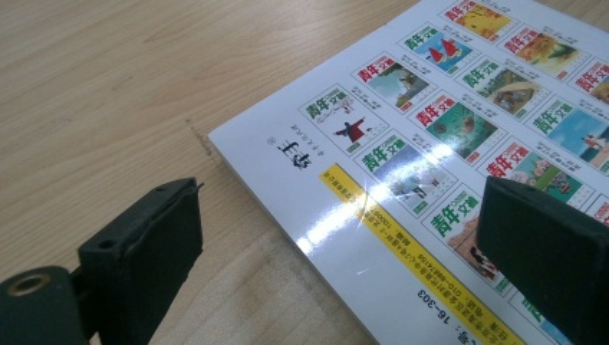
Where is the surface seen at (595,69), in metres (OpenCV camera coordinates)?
(0.135, -0.048, 0.145)

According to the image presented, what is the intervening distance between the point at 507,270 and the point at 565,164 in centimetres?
7.1

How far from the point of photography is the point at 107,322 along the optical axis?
0.059m

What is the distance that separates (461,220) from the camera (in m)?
0.115

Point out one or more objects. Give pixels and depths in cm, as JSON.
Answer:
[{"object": "white magazine", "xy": [431, 144], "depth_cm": 13.2}, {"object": "booklet", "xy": [431, 178], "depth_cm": 12.4}]

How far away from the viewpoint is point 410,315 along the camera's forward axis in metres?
0.102

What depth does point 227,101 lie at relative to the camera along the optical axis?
17.6 cm

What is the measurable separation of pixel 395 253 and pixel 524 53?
0.123 meters

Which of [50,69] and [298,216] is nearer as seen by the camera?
[298,216]

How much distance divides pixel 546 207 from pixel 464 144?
64mm

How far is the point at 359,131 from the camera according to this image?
0.450 ft

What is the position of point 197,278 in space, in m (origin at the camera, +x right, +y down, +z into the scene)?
(-0.045, 0.044, 0.130)

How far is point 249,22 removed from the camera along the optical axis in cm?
20.9

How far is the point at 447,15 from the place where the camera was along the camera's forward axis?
171 millimetres

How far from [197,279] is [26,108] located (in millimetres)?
159

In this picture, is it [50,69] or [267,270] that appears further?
[50,69]

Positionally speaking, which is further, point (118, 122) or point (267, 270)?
point (118, 122)

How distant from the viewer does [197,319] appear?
123mm
